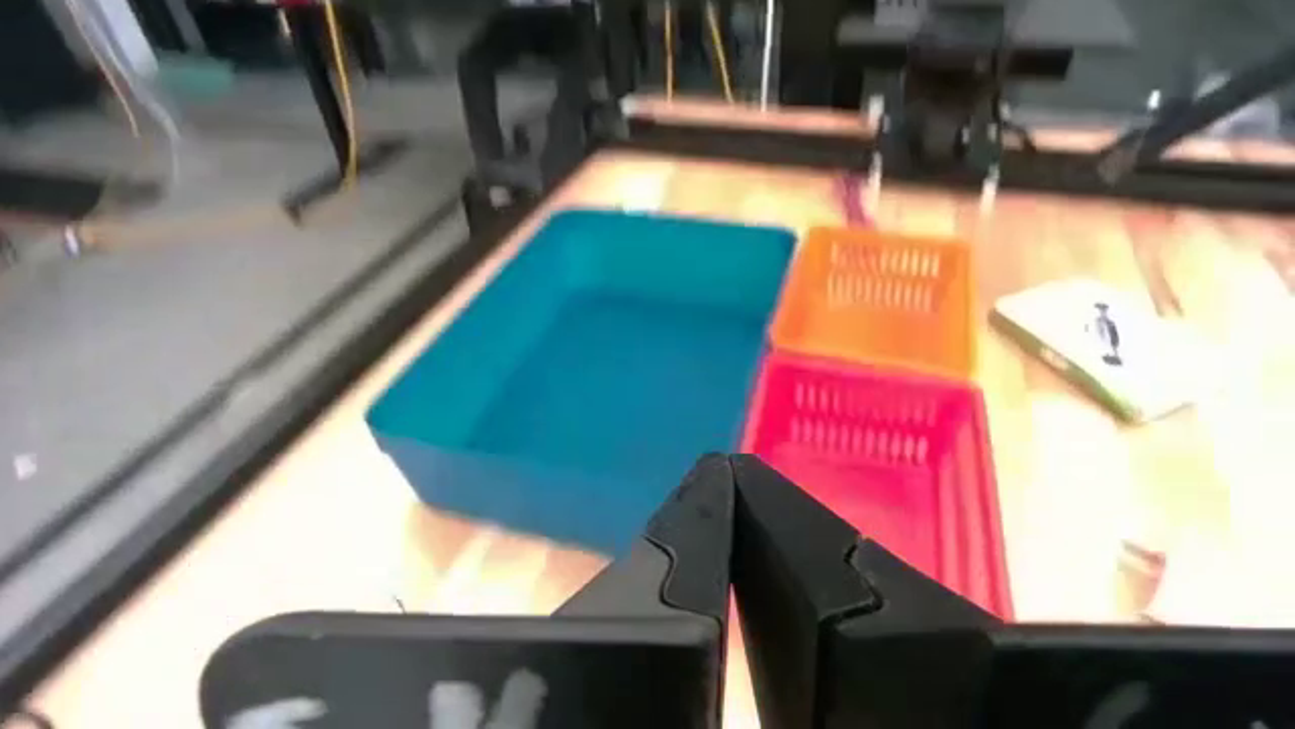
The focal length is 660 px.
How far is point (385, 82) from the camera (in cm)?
378.2
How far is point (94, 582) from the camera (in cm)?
30.9
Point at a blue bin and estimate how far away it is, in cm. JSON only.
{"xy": [547, 422], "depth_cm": 40.6}
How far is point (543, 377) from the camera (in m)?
0.440
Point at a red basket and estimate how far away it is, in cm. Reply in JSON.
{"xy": [875, 434], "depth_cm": 36.6}
